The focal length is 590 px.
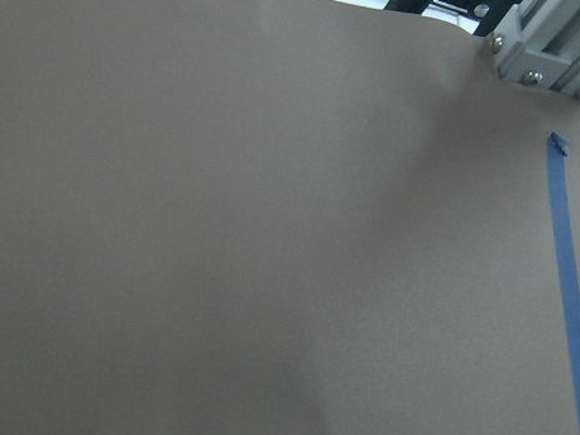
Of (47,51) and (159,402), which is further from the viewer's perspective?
(47,51)

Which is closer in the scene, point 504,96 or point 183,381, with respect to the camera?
point 183,381

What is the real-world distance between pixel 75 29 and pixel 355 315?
0.577ft

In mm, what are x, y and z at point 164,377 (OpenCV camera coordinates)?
(-44, 57, 208)

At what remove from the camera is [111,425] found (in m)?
0.20

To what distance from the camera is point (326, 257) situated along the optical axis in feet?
0.80

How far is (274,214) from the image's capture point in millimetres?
248

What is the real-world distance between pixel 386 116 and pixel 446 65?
5.4cm

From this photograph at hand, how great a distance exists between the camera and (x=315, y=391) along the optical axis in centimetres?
21.8

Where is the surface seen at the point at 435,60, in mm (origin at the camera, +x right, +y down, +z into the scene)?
(77, -83, 313)

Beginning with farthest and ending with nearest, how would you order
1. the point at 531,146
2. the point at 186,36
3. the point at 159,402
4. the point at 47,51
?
the point at 531,146, the point at 186,36, the point at 47,51, the point at 159,402

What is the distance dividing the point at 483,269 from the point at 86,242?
0.552 ft

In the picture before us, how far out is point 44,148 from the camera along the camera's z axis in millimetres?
237

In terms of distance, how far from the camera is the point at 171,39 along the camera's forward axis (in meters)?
0.28

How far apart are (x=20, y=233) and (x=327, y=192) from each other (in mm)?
124

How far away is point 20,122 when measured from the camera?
0.787ft

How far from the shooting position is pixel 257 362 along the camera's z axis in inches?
8.59

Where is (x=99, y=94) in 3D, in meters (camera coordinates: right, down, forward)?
(-0.081, -0.052, 0.255)

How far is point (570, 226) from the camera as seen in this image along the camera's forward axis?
0.933 feet

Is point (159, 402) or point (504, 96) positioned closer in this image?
point (159, 402)

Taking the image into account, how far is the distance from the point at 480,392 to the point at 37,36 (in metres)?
0.24

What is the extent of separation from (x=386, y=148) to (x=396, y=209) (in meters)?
0.03

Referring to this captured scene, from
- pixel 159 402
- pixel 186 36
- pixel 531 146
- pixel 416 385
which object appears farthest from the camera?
pixel 531 146
